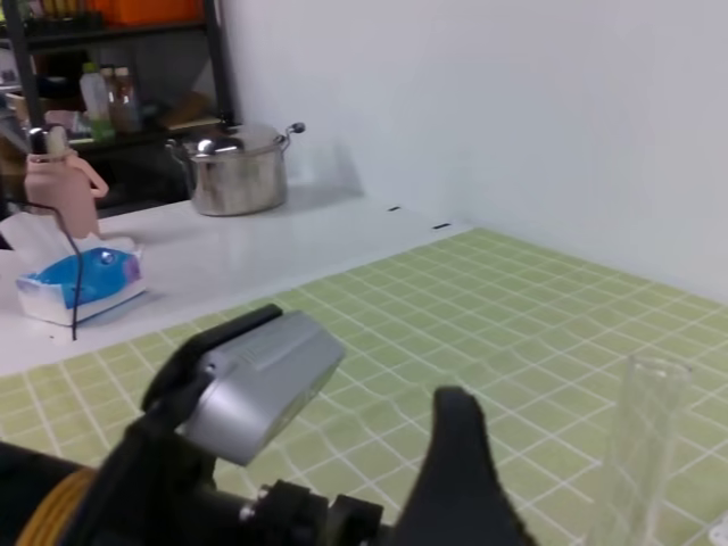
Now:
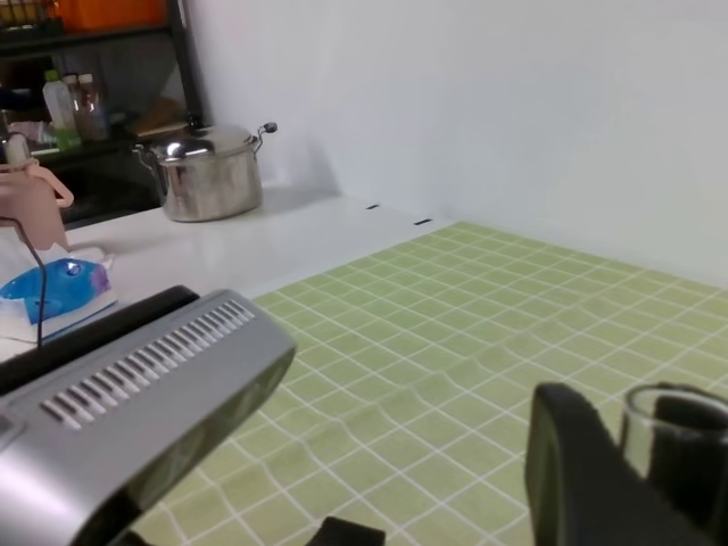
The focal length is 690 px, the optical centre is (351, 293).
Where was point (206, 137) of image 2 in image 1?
[236, 135]
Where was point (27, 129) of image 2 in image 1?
[63, 117]
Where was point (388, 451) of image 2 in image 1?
[398, 443]
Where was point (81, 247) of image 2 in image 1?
[112, 236]
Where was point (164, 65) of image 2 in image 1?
[197, 61]
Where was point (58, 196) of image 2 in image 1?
[93, 186]
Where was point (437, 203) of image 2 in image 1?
[456, 208]
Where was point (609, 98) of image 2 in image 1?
[626, 117]
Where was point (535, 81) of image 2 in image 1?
[556, 96]
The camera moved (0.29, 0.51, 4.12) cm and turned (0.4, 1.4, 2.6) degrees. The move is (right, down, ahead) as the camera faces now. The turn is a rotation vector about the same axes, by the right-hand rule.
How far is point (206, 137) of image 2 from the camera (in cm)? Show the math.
Same point in image 1: (236, 135)
Lens distortion: small
With the camera's turn undone = (236, 135) rotated by (-0.4, -1.4, -2.6) degrees = (212, 145)
Disparity in y = 145 - 137 = 8 px, too small to triangulate
Depth ≈ 123.1 cm
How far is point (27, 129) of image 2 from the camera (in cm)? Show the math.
Same point in image 1: (63, 117)
Lens distortion: small
With the camera's turn undone = (63, 117) rotated by (-0.4, -1.4, -2.6) degrees = (36, 134)
Disparity in x = 36 - 27 = 9 px, too small to triangulate
Depth ≈ 167.1 cm
